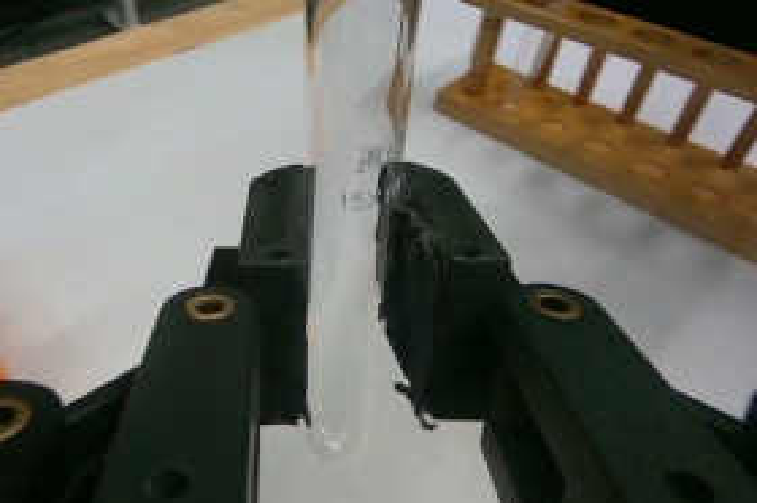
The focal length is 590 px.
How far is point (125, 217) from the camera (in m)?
0.307
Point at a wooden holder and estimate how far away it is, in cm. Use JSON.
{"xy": [752, 212], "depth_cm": 30.8}
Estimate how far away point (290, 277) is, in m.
0.072
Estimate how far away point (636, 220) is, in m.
0.321
